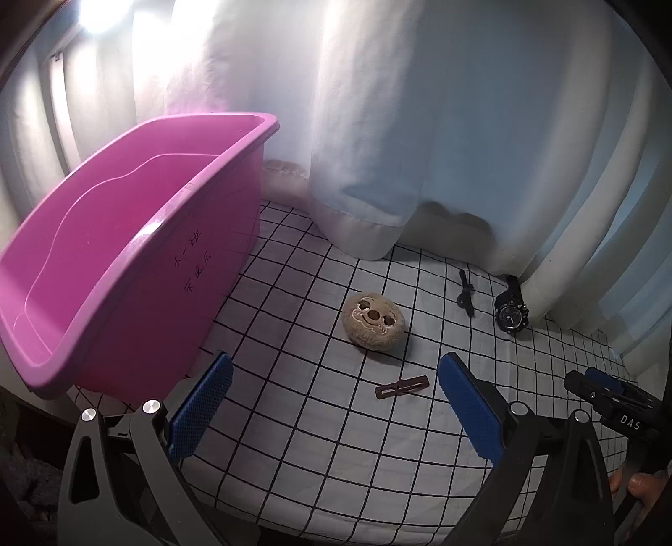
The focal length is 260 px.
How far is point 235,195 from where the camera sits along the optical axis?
0.791 feet

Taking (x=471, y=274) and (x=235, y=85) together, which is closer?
(x=235, y=85)

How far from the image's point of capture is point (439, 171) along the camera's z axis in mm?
324

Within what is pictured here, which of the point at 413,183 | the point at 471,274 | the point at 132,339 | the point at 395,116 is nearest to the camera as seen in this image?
the point at 132,339

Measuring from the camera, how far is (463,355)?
0.31 m

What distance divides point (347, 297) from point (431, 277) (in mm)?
144

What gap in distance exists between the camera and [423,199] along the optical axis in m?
0.37

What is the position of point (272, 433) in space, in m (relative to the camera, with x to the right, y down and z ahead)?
(-0.066, 0.156, 0.226)

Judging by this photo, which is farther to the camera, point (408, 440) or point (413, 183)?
point (413, 183)

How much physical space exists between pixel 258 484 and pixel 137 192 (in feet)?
1.42

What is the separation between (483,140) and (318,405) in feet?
1.28

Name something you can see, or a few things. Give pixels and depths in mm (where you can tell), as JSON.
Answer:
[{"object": "pink plastic bin", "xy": [125, 251], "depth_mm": 110}, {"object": "black wristwatch", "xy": [510, 311], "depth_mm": 323}, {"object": "white checked cloth", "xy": [318, 437], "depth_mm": 231}, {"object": "brown hair clip", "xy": [402, 387], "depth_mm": 275}, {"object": "black hair tie", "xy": [465, 292]}]

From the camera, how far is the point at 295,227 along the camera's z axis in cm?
41.3

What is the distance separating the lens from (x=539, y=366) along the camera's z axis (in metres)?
0.31

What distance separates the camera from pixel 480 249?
1.291 ft

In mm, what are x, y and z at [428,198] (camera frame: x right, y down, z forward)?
(141, -127, 364)

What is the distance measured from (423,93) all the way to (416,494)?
0.42 metres

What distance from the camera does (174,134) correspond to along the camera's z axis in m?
0.29
